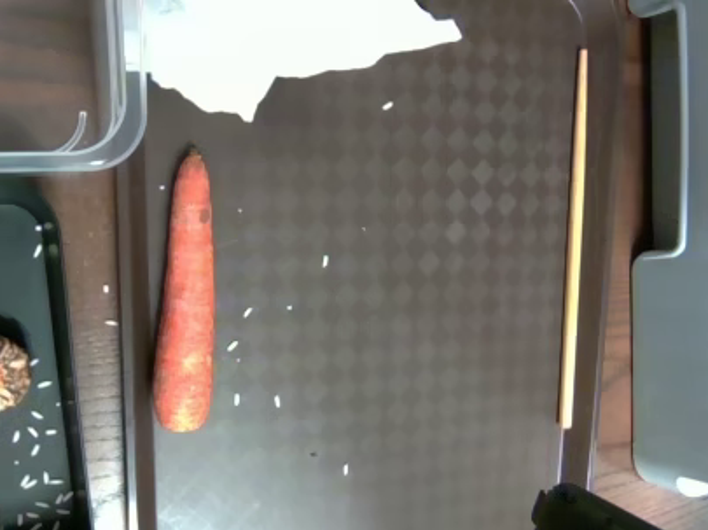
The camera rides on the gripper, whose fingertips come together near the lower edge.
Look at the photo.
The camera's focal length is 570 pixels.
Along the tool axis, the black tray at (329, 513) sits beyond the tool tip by 179 millimetres.
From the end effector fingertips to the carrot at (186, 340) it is 186 millimetres.
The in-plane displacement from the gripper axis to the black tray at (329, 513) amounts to 33 millimetres to the right and 180 millimetres down.
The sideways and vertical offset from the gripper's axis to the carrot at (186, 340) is 42 millimetres to the left and 60 millimetres down.
